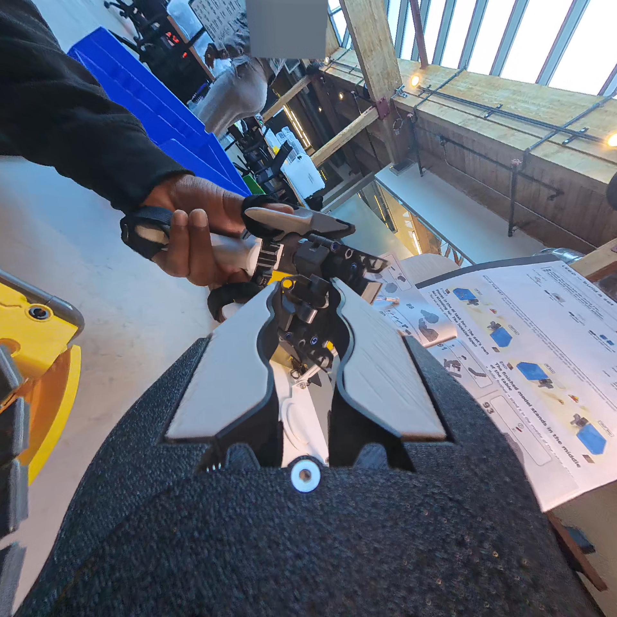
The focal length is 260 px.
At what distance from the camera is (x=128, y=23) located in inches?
135.93

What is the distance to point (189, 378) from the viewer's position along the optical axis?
77 mm

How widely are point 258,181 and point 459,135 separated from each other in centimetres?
343.0

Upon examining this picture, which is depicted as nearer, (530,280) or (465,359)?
(465,359)

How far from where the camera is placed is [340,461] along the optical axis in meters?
0.32

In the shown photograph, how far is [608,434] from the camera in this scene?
0.915 feet

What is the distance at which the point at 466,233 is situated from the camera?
14.362ft

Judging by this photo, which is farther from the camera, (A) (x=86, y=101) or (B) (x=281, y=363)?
(B) (x=281, y=363)

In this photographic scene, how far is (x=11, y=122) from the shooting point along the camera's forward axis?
0.20 metres

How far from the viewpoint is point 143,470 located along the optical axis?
0.183 ft

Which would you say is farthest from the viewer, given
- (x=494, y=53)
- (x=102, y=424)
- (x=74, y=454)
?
(x=494, y=53)

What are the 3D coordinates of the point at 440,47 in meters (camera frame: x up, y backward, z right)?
(4.791, -4.756, 2.430)

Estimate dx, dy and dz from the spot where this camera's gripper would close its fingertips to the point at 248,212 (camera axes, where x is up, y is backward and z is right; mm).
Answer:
(55, -35, -43)

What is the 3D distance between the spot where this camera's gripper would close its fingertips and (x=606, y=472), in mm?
363

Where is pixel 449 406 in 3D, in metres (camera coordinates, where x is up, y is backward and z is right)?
(-0.026, -0.069, 0.038)

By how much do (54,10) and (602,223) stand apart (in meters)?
5.69

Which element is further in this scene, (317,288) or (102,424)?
(102,424)

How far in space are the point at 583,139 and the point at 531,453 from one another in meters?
4.08

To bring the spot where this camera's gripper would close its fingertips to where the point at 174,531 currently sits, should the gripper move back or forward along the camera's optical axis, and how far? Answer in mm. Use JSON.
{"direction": "back", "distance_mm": 109}

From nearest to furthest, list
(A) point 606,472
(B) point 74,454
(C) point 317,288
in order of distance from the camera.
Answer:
(C) point 317,288
(B) point 74,454
(A) point 606,472

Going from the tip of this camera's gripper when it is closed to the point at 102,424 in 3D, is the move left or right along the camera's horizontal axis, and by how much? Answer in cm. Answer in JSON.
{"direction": "left", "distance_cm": 15.6}

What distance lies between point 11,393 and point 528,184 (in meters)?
5.03

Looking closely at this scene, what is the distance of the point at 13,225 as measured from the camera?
0.22m

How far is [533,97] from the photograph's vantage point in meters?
3.31

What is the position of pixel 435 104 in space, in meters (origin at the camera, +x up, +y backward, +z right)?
(3.354, -4.265, 2.089)

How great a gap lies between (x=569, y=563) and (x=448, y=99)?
554.7 cm

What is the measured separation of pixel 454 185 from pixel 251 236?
5.89 meters
